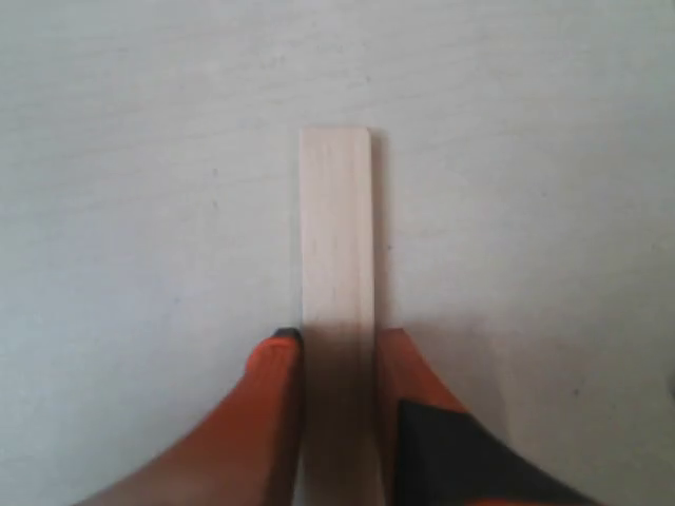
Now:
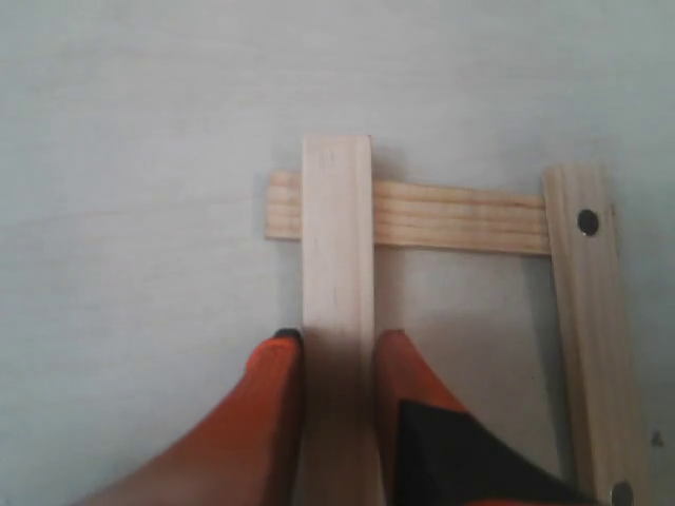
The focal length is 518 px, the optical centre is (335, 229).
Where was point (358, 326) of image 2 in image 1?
moved
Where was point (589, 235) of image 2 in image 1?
out of view
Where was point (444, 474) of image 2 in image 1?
on the gripper
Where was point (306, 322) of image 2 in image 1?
moved
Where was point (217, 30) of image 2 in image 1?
out of view
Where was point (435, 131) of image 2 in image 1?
out of view
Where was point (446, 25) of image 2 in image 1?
out of view
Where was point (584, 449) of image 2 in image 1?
out of view
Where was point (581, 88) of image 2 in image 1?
out of view
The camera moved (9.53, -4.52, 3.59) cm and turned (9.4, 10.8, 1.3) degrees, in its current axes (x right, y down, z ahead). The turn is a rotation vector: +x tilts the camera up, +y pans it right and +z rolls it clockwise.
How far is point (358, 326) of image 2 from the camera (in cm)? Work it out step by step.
In image 1: it moved, so can't triangulate
Depth ≈ 11.5 cm
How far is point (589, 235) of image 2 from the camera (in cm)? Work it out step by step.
In image 1: out of view, so can't triangulate
Depth ≈ 16.2 cm
